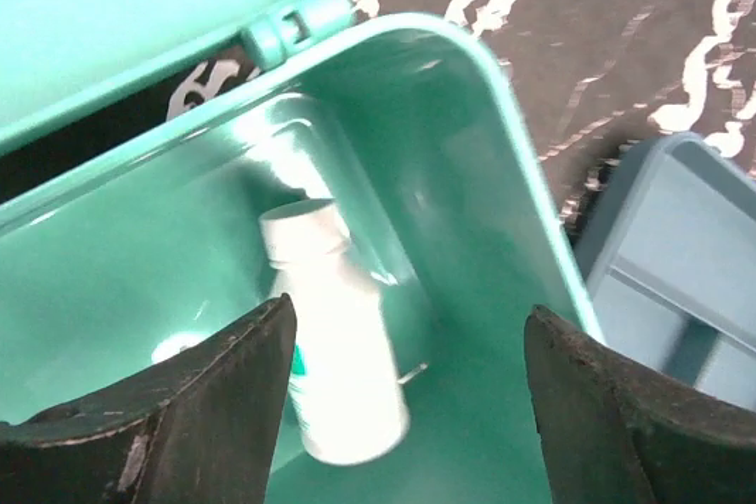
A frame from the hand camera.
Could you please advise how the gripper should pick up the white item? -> Grip it gently around its sides and lift it straight out without squeezing hard.
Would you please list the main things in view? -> White bottle, green box, grey container, gripper fingers
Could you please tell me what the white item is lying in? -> The open green box
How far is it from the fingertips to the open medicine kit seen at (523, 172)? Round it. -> 5 centimeters
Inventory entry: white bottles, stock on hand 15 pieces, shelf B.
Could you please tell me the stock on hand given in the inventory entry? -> 15 pieces
